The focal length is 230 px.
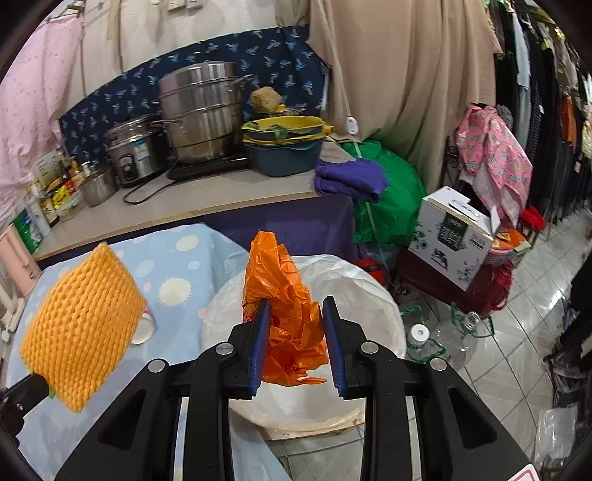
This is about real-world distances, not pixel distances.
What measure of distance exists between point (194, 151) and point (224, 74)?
259mm

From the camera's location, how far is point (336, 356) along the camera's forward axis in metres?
0.077

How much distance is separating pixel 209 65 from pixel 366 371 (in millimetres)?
743

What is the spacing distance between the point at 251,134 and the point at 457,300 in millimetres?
807

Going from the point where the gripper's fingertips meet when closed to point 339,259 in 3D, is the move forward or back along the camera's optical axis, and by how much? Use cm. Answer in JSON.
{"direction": "forward", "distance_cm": 21.3}

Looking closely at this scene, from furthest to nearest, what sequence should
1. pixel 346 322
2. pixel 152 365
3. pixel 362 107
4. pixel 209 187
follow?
pixel 362 107
pixel 209 187
pixel 346 322
pixel 152 365

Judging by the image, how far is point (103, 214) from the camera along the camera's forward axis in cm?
56.0

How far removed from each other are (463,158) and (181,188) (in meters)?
1.063

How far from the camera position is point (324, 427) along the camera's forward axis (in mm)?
174

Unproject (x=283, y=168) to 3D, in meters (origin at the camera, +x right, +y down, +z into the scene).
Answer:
(-0.037, -0.213, 0.586)

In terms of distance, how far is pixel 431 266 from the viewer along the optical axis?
0.699 metres

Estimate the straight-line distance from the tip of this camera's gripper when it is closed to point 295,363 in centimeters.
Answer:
3.2

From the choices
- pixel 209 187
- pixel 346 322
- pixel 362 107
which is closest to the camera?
pixel 346 322

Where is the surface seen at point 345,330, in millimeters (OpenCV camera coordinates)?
(20, 34, 89)

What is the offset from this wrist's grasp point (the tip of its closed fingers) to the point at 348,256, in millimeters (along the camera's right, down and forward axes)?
(183, -7, 690)

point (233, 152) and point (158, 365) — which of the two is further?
point (233, 152)

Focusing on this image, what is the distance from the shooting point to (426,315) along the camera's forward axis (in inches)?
41.42

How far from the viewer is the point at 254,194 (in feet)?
1.760

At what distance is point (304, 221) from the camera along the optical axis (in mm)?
693

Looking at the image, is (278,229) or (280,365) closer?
(280,365)

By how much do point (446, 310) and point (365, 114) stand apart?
1075mm

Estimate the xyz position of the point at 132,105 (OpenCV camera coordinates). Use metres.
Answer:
(-0.753, -0.652, 0.686)

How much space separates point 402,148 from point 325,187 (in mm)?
716

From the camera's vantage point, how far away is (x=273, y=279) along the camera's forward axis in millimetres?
118

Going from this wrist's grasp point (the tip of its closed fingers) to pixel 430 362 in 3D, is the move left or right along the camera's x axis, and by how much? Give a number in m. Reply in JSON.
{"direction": "right", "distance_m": 0.045}

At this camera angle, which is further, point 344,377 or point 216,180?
point 216,180

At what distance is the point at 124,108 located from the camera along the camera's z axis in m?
0.679
